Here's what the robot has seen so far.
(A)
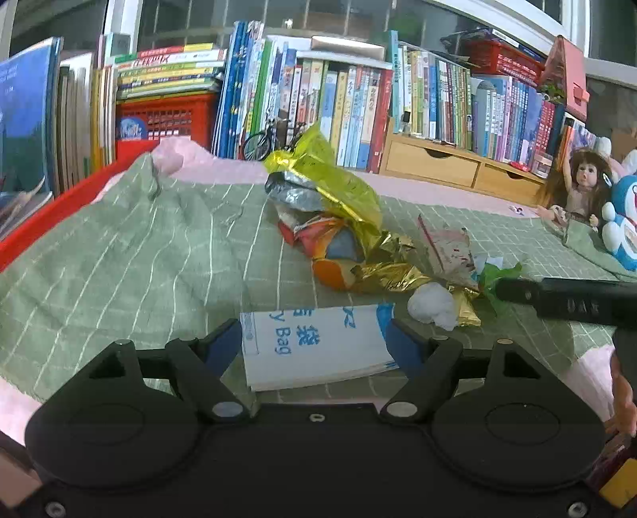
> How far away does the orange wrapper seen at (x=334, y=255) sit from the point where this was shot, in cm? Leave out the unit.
27.0
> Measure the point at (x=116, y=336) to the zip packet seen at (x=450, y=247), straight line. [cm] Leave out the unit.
27.1
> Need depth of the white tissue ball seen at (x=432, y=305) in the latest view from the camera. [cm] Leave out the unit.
21.4
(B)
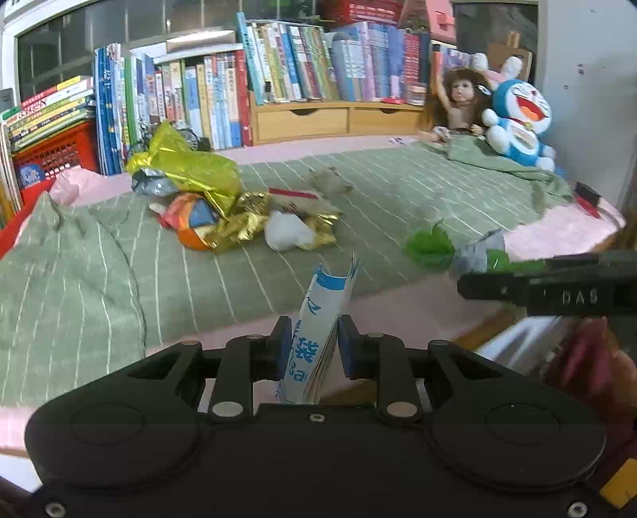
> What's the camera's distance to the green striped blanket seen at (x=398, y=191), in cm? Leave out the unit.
40.8
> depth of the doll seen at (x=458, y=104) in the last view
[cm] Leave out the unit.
64.6
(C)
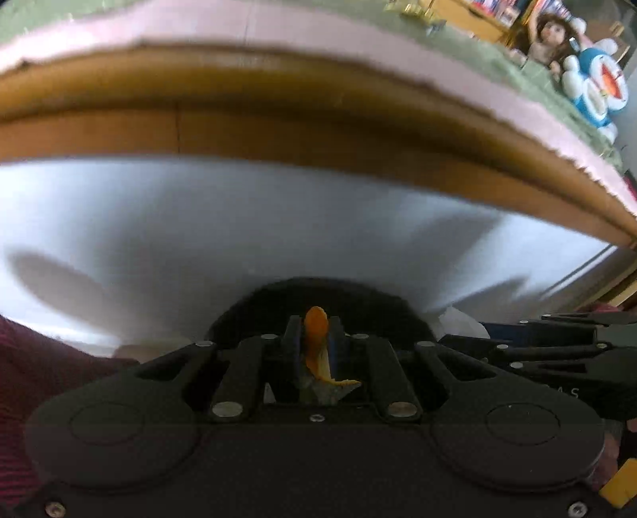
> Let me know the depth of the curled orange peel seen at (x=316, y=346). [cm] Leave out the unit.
12.3
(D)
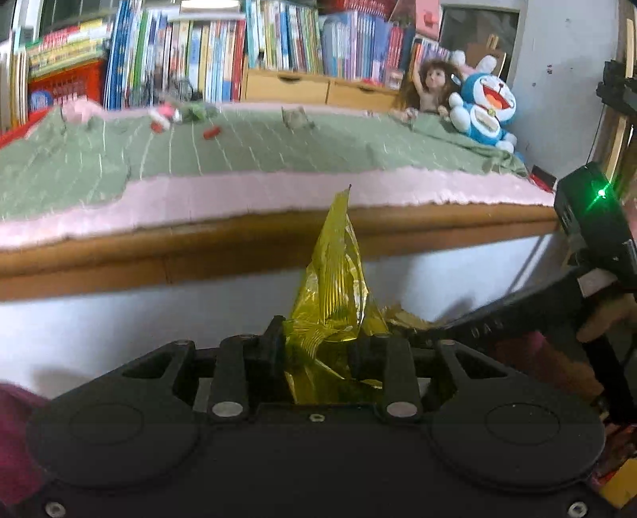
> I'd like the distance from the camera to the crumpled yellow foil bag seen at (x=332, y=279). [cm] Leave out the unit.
13.9
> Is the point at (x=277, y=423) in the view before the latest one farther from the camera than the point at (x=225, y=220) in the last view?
no
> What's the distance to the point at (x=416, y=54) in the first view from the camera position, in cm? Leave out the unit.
54.4
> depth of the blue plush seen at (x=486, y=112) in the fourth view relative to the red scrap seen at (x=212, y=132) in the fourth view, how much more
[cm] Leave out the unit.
25.5
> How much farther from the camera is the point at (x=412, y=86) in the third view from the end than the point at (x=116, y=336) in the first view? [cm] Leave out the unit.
55.5
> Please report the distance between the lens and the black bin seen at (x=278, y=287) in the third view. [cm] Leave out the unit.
30.8
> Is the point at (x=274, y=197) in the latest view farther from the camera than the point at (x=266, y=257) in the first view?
no
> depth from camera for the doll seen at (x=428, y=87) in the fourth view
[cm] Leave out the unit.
73.1
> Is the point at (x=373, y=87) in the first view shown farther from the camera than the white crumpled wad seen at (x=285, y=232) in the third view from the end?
yes
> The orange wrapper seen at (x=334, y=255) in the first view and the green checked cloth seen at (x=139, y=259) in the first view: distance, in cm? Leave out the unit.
18.4
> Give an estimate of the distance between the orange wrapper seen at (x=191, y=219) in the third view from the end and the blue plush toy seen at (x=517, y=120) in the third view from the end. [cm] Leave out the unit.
70.5
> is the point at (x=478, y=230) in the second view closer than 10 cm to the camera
no
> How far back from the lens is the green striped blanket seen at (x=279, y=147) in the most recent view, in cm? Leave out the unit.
35.3
